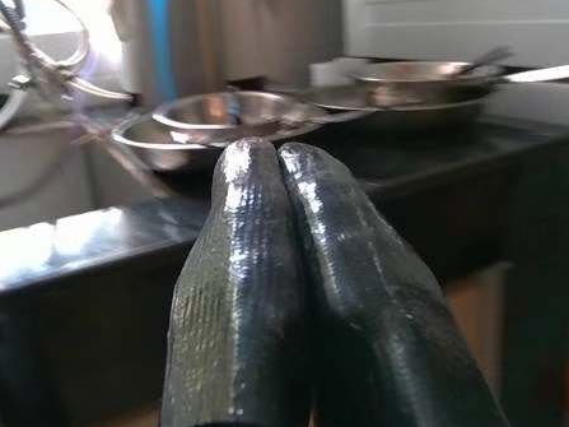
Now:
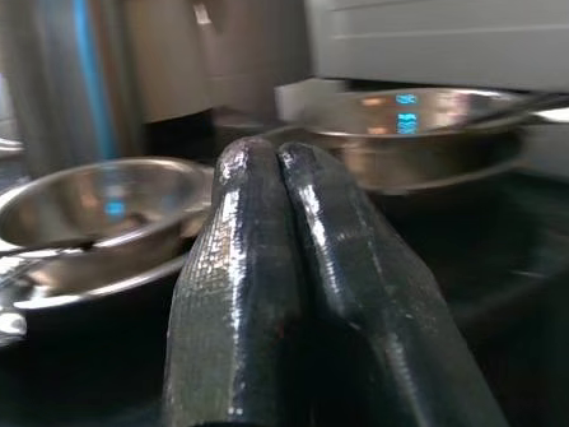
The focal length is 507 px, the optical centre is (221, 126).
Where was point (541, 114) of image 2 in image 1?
[506, 78]
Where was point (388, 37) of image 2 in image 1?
[406, 27]
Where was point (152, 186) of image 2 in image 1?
[254, 107]
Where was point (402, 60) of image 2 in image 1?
[415, 44]
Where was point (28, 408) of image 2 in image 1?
hidden
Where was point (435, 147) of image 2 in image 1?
[436, 90]
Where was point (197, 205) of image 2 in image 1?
[293, 112]
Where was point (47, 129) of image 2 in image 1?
[161, 76]
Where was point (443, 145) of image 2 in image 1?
[441, 90]
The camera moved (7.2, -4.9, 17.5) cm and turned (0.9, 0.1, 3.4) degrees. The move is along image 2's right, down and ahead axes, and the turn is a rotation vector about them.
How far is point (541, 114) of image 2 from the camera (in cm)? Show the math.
Same point in image 1: (506, 78)
Lens distortion: small
Corrected for the turn = (506, 78) rotated by (-0.9, -0.1, -3.4) degrees = (501, 69)
Shift in y = 69 − 114 = -45 px
Pixels from centre = 69 − 126 = -57 px
Depth = (focal length × move down − pixels from centre × move ahead) / shift = (507 × (-4.9) − (-57) × 17.5) / (-45) = (-2484.3 − (-997.5)) / (-45) = -1486.8 / (-45) = 33.0 cm
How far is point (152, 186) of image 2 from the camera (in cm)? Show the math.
Same point in image 1: (254, 107)
Lens distortion: small
Corrected for the turn = (254, 107) rotated by (-0.9, -0.1, -3.4) degrees = (252, 113)
Shift in x = 252 − 152 = 100 px
Pixels from centre = 252 − 221 = 31 px
Depth = (focal length × move right − pixels from centre × move ahead) / shift = (507 × 7.2 − 31 × 17.5) / 100 = (3650.4 − 542.5) / 100 = 3107.9 / 100 = 31.1 cm
